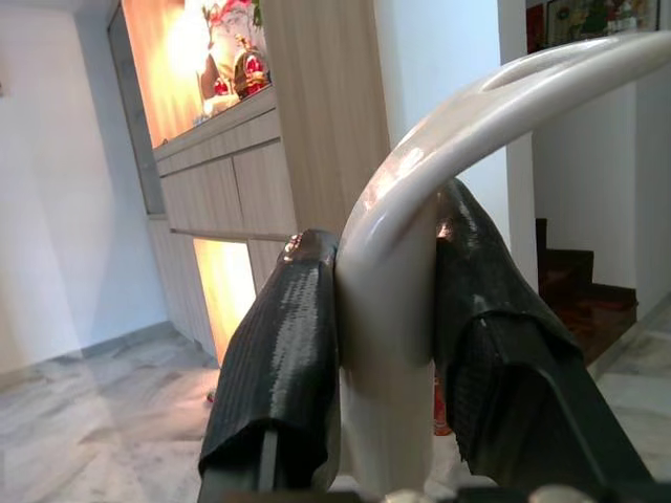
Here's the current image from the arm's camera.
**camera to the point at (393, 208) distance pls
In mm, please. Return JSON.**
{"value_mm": 66}

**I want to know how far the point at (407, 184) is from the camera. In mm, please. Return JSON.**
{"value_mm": 65}

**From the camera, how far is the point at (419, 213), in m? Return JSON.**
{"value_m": 0.067}

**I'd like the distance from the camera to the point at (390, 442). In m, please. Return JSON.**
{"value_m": 0.091}

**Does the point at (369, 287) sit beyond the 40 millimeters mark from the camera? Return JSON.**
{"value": true}

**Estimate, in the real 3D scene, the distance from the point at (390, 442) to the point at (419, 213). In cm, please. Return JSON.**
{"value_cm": 5.4}

